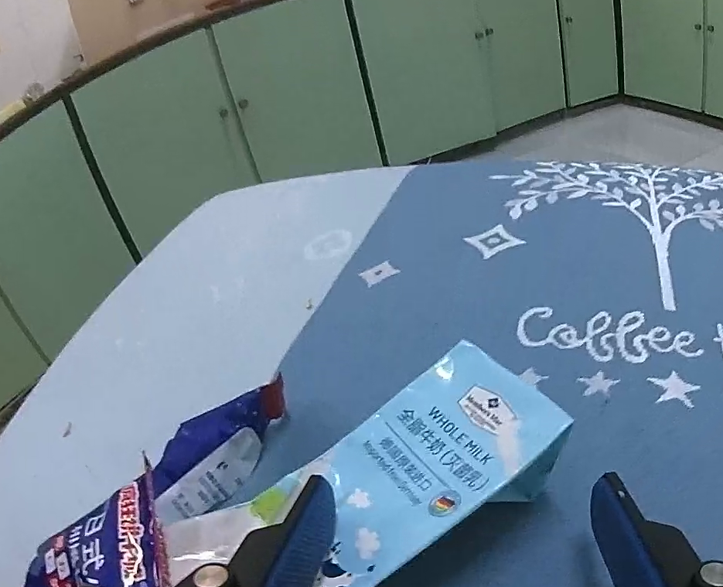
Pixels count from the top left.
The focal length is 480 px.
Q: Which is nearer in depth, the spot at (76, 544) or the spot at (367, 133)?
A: The spot at (76, 544) is closer.
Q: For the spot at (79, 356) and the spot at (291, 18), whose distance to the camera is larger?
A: the spot at (291, 18)
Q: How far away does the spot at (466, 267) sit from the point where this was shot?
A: Somewhere near 23.6 centimeters.
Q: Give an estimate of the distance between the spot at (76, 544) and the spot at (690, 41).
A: That's roughly 237.7 centimeters.
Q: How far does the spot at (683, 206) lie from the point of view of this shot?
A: The spot at (683, 206) sits about 23.3 centimeters away.
